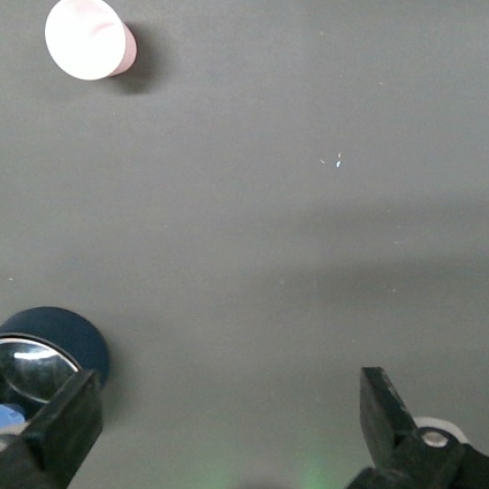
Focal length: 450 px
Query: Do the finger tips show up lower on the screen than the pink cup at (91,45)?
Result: yes
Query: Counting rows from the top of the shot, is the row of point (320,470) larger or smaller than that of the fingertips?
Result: larger
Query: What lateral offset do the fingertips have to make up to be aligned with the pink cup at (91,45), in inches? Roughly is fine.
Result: 6 left
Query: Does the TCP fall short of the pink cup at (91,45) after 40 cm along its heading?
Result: no
